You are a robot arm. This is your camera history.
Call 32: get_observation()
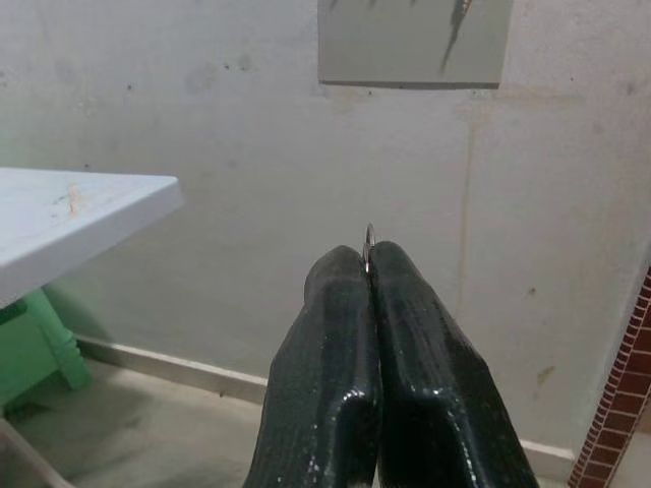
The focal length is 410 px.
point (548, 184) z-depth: 26.5 inches.
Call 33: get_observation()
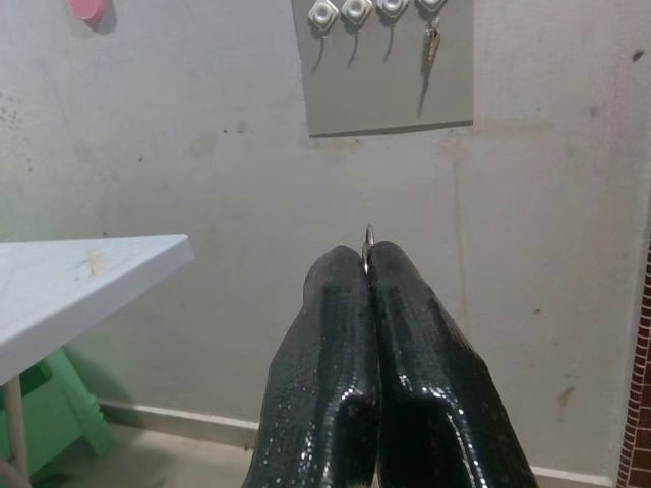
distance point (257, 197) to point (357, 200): 8.4 inches.
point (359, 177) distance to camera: 31.0 inches.
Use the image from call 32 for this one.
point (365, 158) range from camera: 29.6 inches.
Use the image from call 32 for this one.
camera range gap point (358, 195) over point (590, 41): 8.1 inches.
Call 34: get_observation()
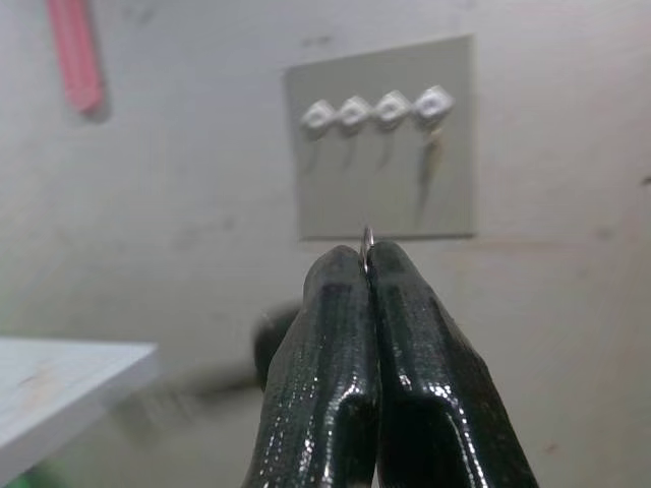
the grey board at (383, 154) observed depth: 25.9 inches.
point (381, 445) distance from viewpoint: 2.5 inches.
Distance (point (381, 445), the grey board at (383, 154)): 24.6 inches.
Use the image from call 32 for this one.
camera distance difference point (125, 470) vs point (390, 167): 7.6 inches.
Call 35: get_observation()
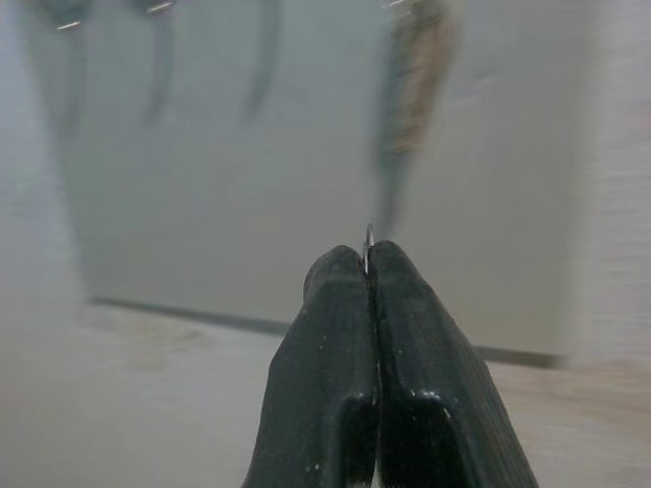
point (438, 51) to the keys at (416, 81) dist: 0.5 inches.
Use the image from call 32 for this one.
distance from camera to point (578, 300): 29.1 inches.
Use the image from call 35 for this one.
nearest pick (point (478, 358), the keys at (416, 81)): Point (478, 358).
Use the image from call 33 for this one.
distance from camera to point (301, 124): 30.9 inches.
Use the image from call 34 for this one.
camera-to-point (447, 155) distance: 24.8 inches.
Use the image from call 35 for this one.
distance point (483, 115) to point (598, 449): 6.2 inches.
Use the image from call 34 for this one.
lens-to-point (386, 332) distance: 2.6 inches.
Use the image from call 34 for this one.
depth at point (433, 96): 24.4 inches.
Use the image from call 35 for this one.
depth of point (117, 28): 8.1 inches.
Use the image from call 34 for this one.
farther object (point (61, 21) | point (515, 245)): Point (61, 21).
